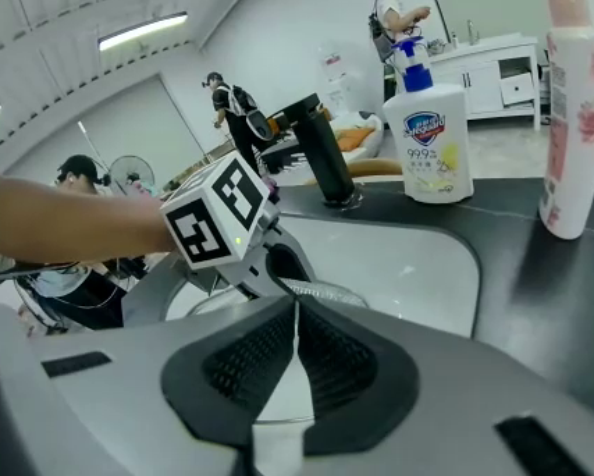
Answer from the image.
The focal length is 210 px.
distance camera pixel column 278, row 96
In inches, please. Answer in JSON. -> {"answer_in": 118.7}
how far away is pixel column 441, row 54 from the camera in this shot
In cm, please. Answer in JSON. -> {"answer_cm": 113.8}
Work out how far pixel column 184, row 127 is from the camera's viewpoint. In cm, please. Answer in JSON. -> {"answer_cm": 354.8}
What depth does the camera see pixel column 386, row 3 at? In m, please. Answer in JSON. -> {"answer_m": 0.931}
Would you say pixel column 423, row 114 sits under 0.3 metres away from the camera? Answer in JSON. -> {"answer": true}
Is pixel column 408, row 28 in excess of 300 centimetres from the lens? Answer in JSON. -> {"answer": false}
